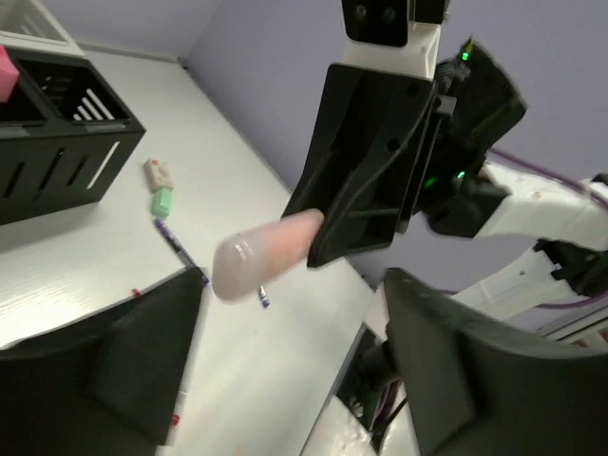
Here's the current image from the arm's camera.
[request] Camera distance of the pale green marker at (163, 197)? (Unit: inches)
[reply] ~21.1 inches
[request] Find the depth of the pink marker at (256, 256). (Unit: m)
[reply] ~0.131 metres
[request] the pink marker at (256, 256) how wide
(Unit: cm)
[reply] ~1.9 centimetres
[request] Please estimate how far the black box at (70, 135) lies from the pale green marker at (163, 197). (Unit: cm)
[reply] ~20.8 centimetres
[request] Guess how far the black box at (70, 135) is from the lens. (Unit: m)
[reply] ~0.331 metres
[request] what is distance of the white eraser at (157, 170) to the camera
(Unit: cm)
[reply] ~55.7 centimetres
